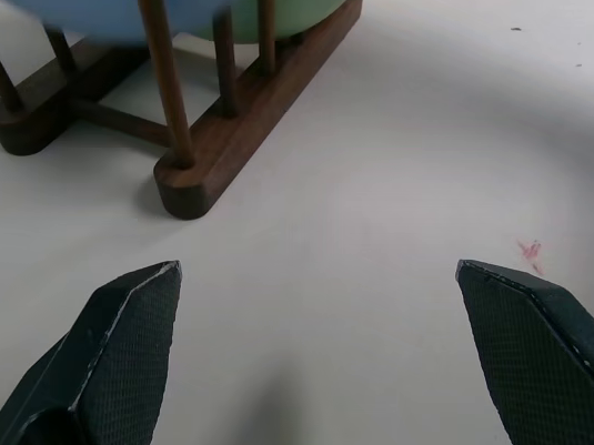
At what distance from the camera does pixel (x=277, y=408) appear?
0.137m

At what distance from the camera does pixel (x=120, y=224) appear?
0.192m

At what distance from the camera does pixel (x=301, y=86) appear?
0.257m

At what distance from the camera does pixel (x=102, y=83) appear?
0.249m

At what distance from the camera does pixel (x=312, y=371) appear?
0.146m

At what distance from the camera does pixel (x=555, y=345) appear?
0.068m

